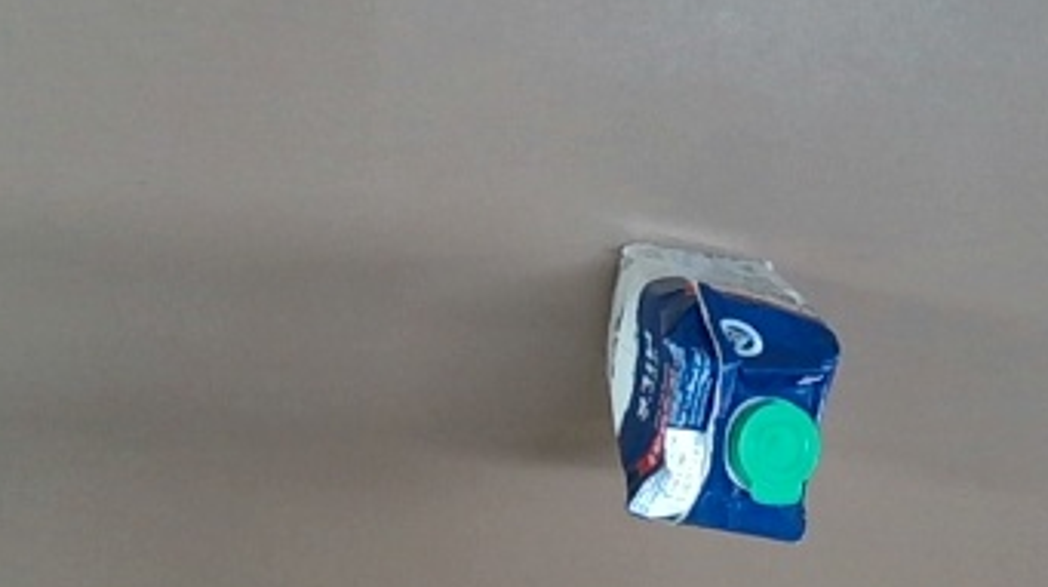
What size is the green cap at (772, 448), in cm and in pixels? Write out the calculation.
True span ~ 3.6 cm
Opposite edges: (772, 401), (772, 505)
Span in pixels = 505 - 401 = 104 px
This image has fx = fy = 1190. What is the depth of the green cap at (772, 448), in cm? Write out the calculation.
Depth = focal length * true span / span in pixels = 1190 * 3.6 / 104 = 41.2 cm
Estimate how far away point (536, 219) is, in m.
0.588
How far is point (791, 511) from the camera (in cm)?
42.5
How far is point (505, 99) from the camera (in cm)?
57.6
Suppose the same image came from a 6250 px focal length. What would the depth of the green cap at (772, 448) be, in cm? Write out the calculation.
Depth = focal length * true span / span in pixels = 6250 * 3.6 / 104 = 216.3 cm
